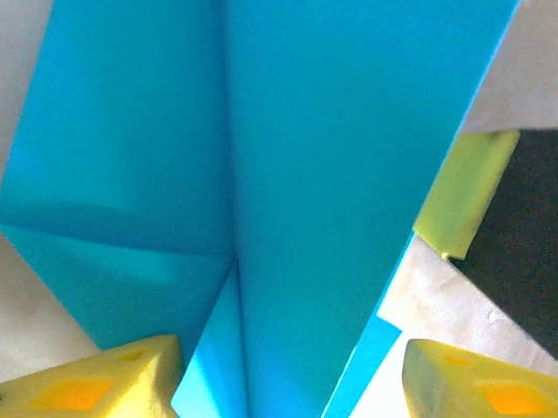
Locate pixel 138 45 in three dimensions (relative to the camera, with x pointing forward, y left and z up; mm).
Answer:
(83, 29, 34)

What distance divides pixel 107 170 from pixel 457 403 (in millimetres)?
79

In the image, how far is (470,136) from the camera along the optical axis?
97mm

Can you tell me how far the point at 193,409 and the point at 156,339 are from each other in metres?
0.02

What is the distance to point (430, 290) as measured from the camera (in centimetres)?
16.3

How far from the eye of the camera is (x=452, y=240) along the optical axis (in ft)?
0.31

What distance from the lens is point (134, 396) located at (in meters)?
0.07

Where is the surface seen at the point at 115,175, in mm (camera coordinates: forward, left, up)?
(87, 35, 7)

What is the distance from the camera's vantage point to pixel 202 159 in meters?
0.09

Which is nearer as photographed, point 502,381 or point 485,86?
point 502,381

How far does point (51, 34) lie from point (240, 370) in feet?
0.29

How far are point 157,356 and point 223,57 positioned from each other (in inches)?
2.47

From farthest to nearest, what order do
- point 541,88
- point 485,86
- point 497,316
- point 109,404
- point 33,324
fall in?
point 497,316 → point 541,88 → point 485,86 → point 33,324 → point 109,404

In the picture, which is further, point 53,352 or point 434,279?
point 434,279

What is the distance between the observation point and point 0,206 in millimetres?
78

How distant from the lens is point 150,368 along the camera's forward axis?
0.07m

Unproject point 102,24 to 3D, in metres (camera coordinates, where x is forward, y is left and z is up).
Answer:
(0.079, 0.035, 0.036)

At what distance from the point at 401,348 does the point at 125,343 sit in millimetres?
115

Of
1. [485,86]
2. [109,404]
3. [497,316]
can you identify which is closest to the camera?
[109,404]

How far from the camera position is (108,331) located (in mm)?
91

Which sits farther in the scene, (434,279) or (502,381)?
(434,279)

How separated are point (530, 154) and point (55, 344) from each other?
115 millimetres

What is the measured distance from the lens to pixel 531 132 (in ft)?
0.29
